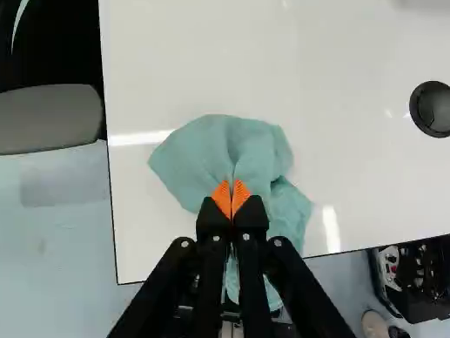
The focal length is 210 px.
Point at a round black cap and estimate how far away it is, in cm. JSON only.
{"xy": [436, 109], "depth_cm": 31.4}
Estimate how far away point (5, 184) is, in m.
1.066
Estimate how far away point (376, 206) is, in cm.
30.1
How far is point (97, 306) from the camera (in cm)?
101.8
